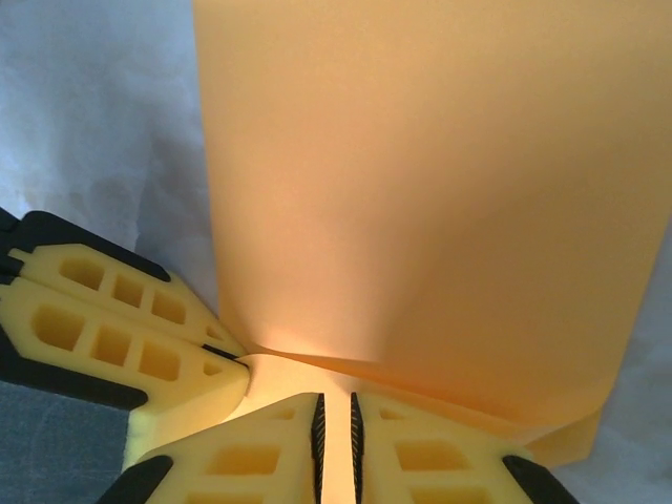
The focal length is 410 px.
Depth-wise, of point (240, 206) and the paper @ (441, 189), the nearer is the paper @ (441, 189).
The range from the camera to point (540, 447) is 0.085 m.
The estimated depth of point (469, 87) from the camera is 0.075 m.
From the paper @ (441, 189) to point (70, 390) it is 0.082 m.
